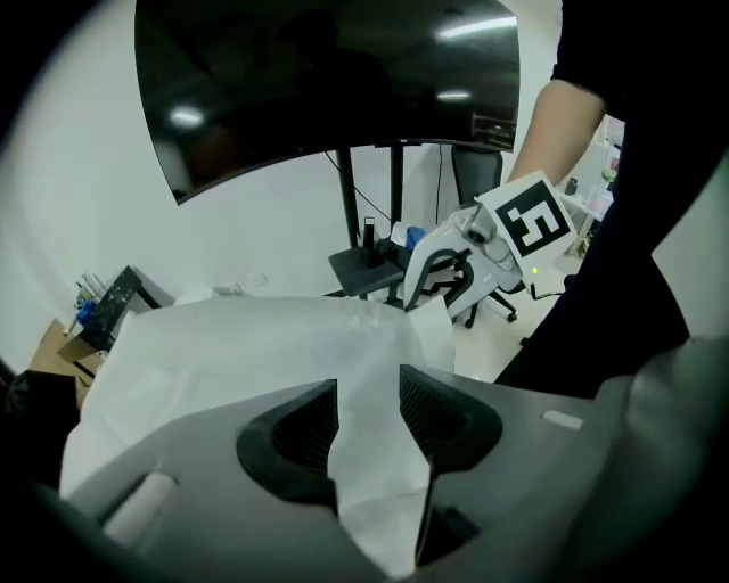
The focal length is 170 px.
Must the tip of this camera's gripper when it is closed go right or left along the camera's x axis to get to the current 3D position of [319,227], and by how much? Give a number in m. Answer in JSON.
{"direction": "left", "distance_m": 0.266}

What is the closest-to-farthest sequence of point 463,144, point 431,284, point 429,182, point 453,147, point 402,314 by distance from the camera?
1. point 402,314
2. point 463,144
3. point 453,147
4. point 429,182
5. point 431,284

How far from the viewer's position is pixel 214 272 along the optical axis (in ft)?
2.644

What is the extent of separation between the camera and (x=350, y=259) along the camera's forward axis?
65.4 cm

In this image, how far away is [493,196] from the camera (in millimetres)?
120

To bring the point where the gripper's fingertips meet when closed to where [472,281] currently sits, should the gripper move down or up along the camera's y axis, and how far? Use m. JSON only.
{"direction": "up", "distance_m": 0.058}

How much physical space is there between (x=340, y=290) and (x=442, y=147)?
1.132m

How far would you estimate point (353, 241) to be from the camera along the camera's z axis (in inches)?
27.79

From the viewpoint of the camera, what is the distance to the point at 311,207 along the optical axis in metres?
0.805

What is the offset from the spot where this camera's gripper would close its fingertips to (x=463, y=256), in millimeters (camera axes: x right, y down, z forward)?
(98, -86, 66)

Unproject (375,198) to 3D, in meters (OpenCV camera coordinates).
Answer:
(0.045, -0.483, 0.888)

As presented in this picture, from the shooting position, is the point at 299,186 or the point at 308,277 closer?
the point at 299,186

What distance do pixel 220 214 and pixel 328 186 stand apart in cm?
55.1

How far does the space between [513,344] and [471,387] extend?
4.363ft

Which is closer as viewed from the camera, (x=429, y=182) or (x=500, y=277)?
(x=500, y=277)

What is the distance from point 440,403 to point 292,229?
953 millimetres

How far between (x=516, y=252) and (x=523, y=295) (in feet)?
5.377

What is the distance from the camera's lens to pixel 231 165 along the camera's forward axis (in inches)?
11.02

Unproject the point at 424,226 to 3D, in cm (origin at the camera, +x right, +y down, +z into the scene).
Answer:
(38.9, -41.1, 110.8)

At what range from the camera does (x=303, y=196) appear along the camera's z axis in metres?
0.753

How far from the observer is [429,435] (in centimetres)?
6.5

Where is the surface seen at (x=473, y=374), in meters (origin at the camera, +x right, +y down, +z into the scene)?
(0.615, 0.511, 0.843)

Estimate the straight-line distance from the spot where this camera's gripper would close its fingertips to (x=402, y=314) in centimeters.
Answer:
10.5

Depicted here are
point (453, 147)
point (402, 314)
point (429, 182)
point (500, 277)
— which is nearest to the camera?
point (500, 277)

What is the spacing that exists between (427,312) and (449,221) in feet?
0.352

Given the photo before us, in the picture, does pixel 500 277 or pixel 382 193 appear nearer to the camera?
pixel 500 277

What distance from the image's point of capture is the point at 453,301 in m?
0.185
